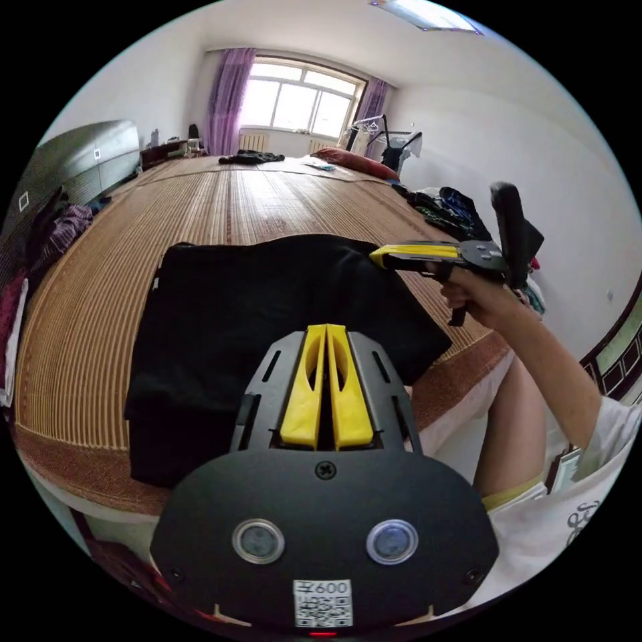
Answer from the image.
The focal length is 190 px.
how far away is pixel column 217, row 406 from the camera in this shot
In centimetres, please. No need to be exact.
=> About 16 cm from the camera.
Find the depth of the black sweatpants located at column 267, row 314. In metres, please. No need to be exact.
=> Somewhere near 0.23 m.
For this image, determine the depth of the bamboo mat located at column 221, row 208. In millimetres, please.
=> It's roughly 498 mm from the lens.
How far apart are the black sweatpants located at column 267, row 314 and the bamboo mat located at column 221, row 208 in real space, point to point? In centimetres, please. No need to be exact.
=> I get 54 cm.
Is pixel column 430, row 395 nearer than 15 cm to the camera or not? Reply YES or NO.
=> NO
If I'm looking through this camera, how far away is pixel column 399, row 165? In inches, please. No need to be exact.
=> It's roughly 112 in from the lens.
